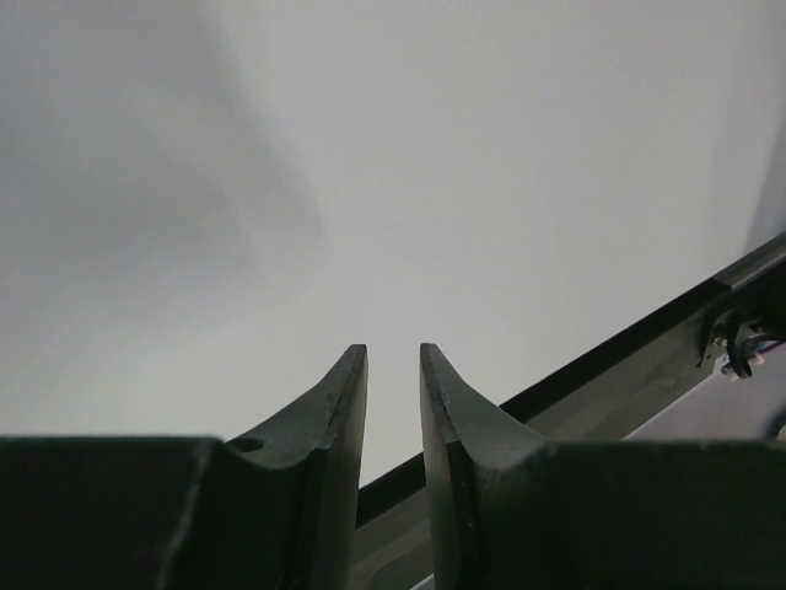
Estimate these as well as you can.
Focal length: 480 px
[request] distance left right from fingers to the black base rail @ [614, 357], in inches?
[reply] Just about 7.1 inches right.
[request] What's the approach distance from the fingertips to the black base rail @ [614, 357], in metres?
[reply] 0.129 metres from the fingertips.
